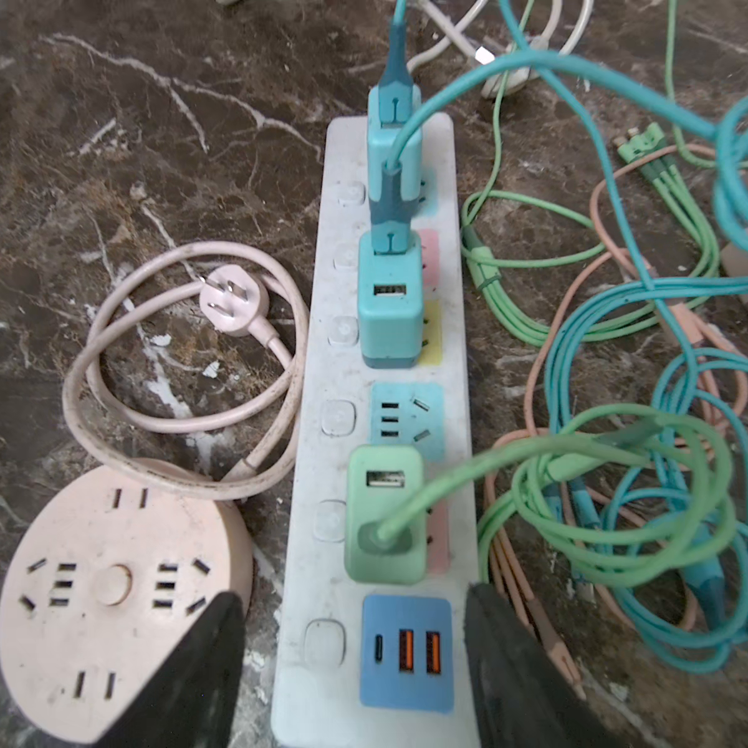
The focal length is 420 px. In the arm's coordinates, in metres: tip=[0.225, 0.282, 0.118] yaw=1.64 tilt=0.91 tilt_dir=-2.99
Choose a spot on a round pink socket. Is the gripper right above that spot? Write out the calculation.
Round pink socket: pixel (119, 596)
Spot straight below the gripper: (370, 595)
Error right in the image ~ -0.103 m
Error up in the image ~ 0.000 m
Image right, in the arm's axes = (cos(yaw), sin(yaw)) = (cos(1.64), sin(1.64)) = (-0.069, 0.998)
Image up, in the arm's axes = (-sin(yaw), cos(yaw)) = (-0.998, -0.069)
Move = error right * image right + error up * image up = -0.103 * (-0.069, 0.998) + 0.000 * (-0.998, -0.069) = (0.007, -0.103) m
Goal = tip + move = (0.225, 0.282) + (0.007, -0.103) = (0.232, 0.179) m
Length of the move = sqrt(0.007**2 + (-0.103)**2) = 0.103 m
Lined up (within 0.02 m)? 0.103 >= 0.02, so no
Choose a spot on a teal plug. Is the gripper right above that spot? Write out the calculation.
Teal plug: pixel (389, 310)
Spot straight below the gripper: (370, 595)
Error right in the image ~ 0.011 m
Error up in the image ~ 0.091 m
Image right, in the arm's axes = (cos(yaw), sin(yaw)) = (cos(1.64), sin(1.64)) = (-0.069, 0.998)
Image up, in the arm's axes = (-sin(yaw), cos(yaw)) = (-0.998, -0.069)
Move = error right * image right + error up * image up = 0.011 * (-0.069, 0.998) + 0.091 * (-0.998, -0.069) = (-0.092, 0.005) m
Goal = tip + move = (0.225, 0.282) + (-0.092, 0.005) = (0.133, 0.287) m
Length of the move = sqrt((-0.092)**2 + 0.005**2) = 0.092 m
Lined up (within 0.02 m)? 0.092 >= 0.02, so no
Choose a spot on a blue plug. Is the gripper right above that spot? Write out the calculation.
Blue plug: pixel (395, 148)
Spot straight below the gripper: (370, 595)
Error right in the image ~ 0.015 m
Error up in the image ~ 0.117 m
Image right, in the arm's axes = (cos(yaw), sin(yaw)) = (cos(1.64), sin(1.64)) = (-0.069, 0.998)
Image up, in the arm's axes = (-sin(yaw), cos(yaw)) = (-0.998, -0.069)
Move = error right * image right + error up * image up = 0.015 * (-0.069, 0.998) + 0.117 * (-0.998, -0.069) = (-0.118, 0.007) m
Goal = tip + move = (0.225, 0.282) + (-0.118, 0.007) = (0.107, 0.289) m
Length of the move = sqrt((-0.118)**2 + 0.007**2) = 0.118 m
Lined up (within 0.02 m)? 0.118 >= 0.02, so no
